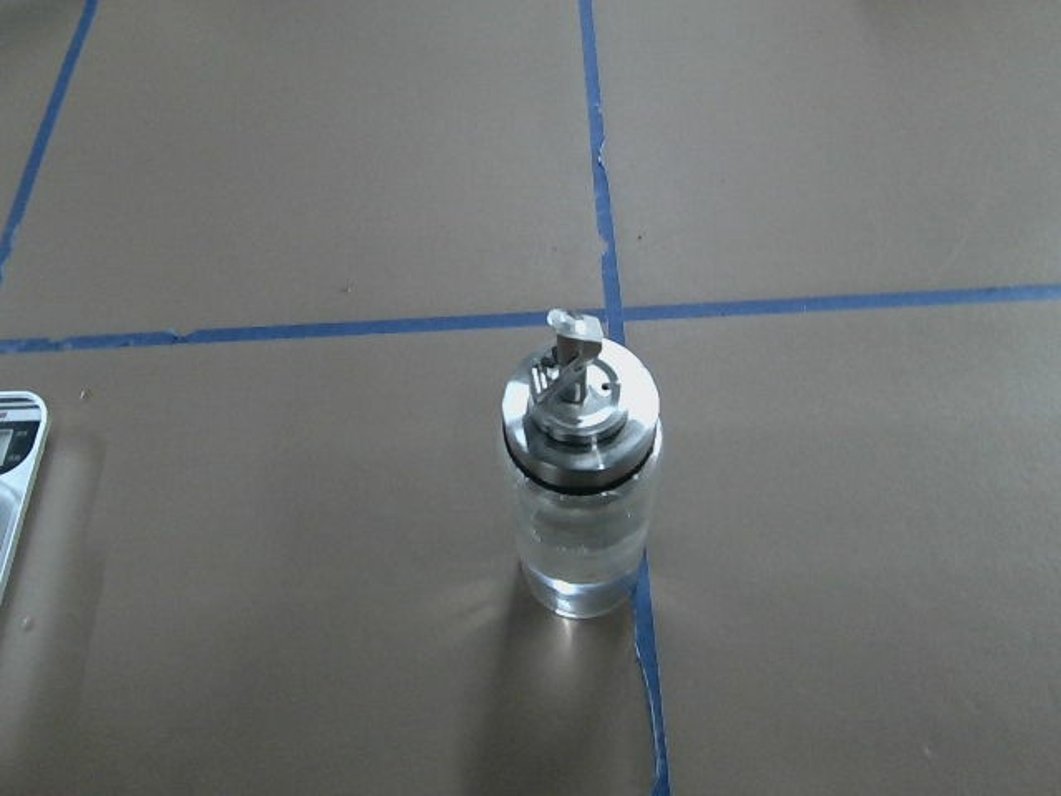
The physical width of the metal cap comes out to 48 mm.
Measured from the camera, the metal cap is 226 mm away.
